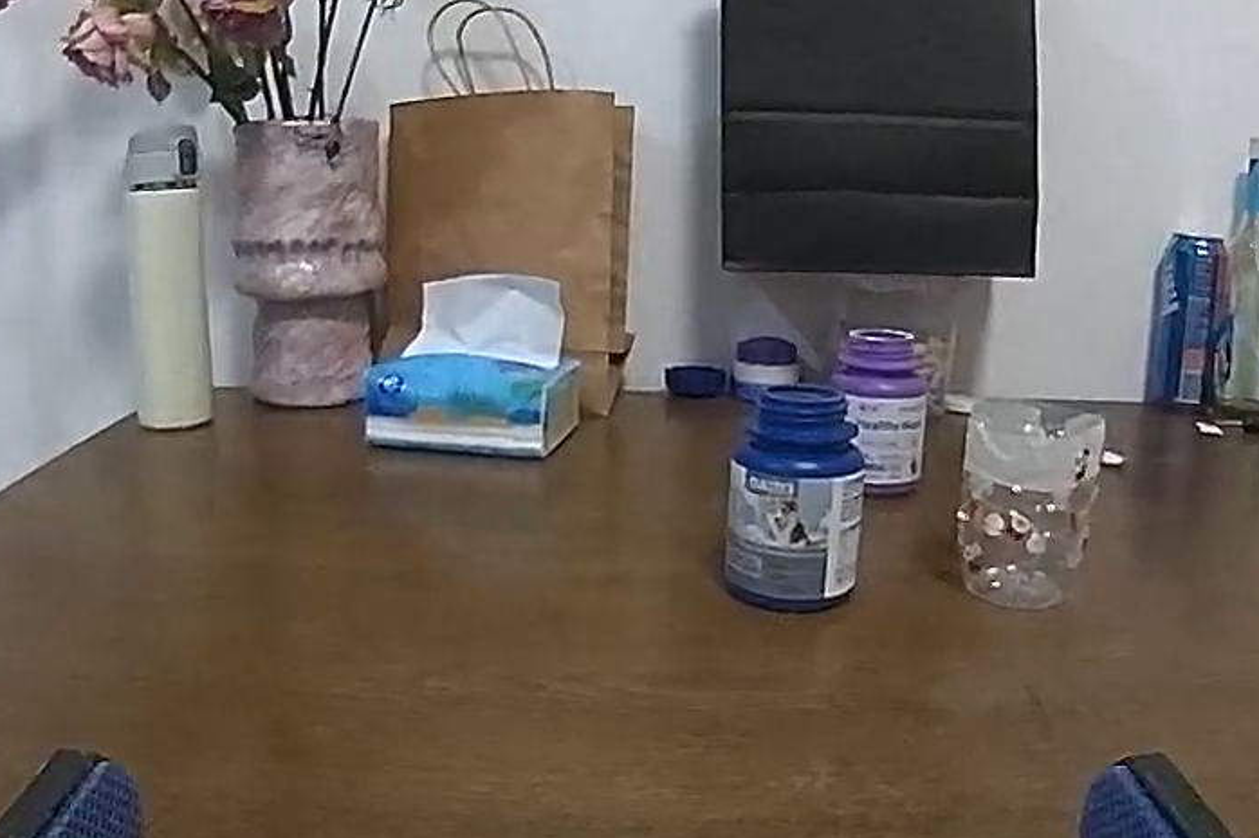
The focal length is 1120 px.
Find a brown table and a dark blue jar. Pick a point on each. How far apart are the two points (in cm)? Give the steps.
Brown table: at (545, 770), depth ≈ 37.3 cm
Dark blue jar: at (792, 527), depth ≈ 49.4 cm
Offset in the image plane ≈ 12.8 cm
Depth offset = 49.4 − 37.3 = 12.1 cm
Distance = √(offset in the image plane² + depth offset²) = √(12.8² + 12.1²) = 17.6 cm
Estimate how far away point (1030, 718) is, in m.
0.402
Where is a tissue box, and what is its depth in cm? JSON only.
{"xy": [477, 391], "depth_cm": 74.8}
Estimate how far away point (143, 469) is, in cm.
70.8
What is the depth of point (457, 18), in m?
0.916
